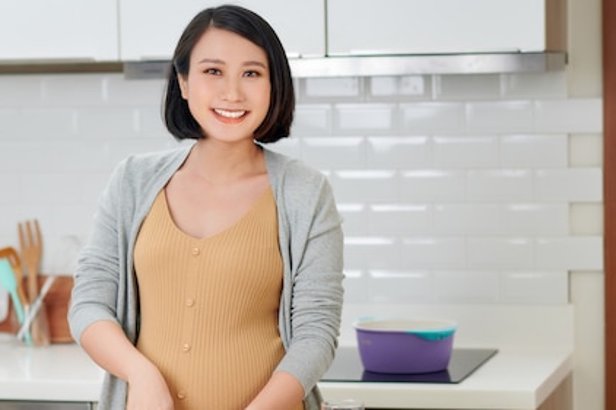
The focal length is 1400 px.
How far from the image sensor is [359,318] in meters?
3.43

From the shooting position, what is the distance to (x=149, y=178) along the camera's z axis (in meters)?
2.57

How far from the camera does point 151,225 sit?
2508 millimetres

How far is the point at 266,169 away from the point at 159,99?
130 cm

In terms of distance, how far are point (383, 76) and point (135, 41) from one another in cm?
67

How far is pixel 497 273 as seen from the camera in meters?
3.67

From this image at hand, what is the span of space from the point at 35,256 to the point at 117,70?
1.87ft

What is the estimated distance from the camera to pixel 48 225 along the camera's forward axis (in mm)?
3865

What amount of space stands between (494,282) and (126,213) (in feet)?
4.65

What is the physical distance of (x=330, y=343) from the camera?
2.42 metres

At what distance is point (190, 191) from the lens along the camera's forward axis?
254cm

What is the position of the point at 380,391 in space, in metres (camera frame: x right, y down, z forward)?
(0.16, 0.41, 3.05)

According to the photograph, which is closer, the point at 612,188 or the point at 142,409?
the point at 142,409

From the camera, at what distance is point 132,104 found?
12.5 ft

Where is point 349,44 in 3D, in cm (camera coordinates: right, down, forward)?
(10, -38, 336)

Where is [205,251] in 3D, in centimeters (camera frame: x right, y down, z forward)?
(-18, 8, 247)

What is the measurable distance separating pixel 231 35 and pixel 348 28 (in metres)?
0.94

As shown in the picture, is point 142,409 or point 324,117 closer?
point 142,409

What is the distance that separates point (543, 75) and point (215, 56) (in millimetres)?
1416

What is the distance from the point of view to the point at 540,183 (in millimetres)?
3645

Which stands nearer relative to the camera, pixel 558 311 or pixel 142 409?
pixel 142 409
